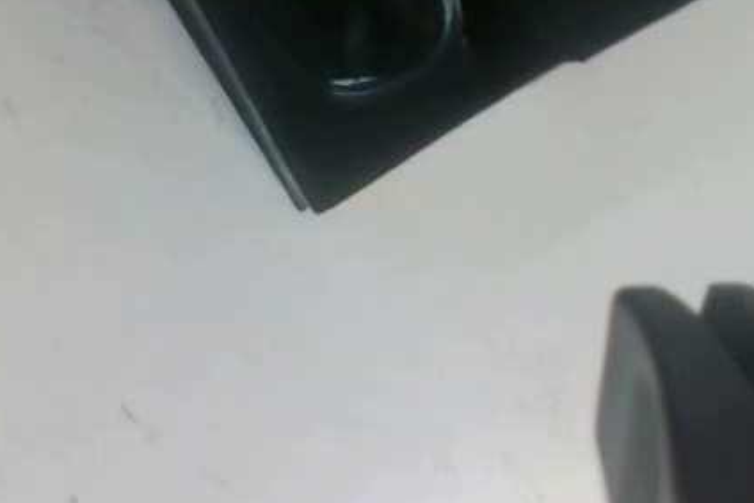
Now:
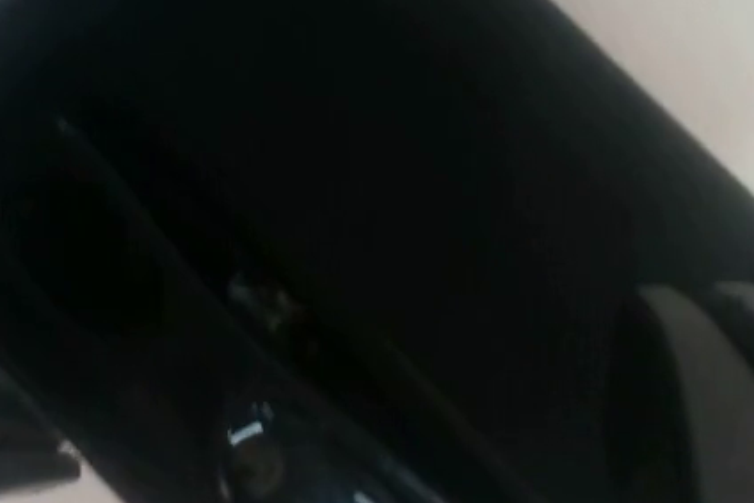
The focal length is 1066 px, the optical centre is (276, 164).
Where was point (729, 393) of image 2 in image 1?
on the gripper
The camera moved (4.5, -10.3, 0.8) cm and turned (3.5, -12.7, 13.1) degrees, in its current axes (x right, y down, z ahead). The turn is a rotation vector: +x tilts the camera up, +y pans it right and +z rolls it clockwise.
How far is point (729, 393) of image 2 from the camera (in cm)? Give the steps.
In image 1: it moves with the camera, so can't triangulate
Estimated depth ≈ 9.0 cm
